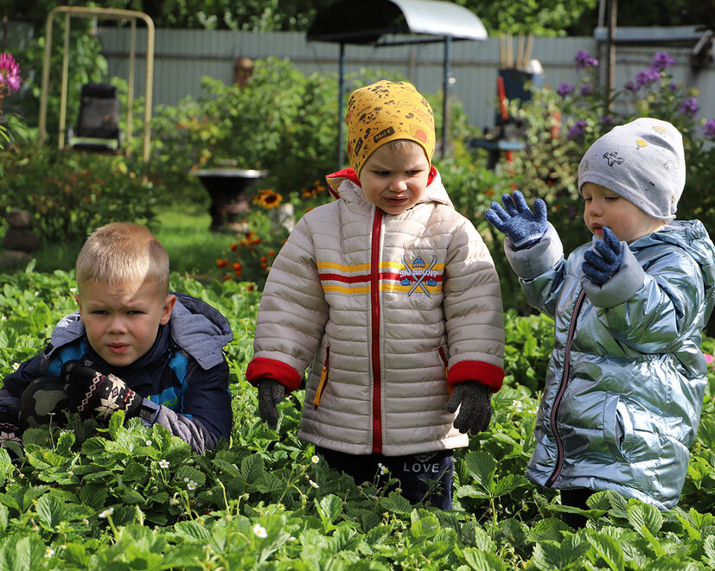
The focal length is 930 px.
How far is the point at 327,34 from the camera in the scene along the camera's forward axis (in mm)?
10749

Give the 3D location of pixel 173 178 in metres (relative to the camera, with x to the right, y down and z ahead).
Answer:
(-2.91, -1.69, 14.63)

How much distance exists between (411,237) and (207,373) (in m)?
0.75

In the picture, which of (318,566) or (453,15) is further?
(453,15)

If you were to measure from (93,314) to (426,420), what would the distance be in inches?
40.2

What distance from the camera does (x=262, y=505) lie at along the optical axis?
90.8 inches

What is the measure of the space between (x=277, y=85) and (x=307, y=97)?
535 mm

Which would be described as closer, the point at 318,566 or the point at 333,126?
the point at 318,566

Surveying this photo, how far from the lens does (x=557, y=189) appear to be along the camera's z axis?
25.6 feet

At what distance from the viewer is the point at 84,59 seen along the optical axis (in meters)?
16.9

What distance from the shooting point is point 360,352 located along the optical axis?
8.86 ft

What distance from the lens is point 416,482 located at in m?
2.79

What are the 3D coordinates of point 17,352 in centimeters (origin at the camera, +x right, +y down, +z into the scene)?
(-128, 25, 348)

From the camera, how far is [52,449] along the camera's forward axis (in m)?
2.53

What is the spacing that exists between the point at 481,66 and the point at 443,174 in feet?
37.0

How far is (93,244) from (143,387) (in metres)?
0.46

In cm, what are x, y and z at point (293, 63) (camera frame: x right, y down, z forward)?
(-132, -457, 1913)

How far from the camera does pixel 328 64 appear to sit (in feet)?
61.2

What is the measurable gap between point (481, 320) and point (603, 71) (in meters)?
15.9

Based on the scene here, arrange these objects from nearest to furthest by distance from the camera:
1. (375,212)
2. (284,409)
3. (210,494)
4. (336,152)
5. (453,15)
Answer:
(210,494)
(375,212)
(284,409)
(453,15)
(336,152)

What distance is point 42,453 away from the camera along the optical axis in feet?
7.92

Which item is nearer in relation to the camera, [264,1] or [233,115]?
[233,115]

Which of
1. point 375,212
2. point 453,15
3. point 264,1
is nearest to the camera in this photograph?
point 375,212
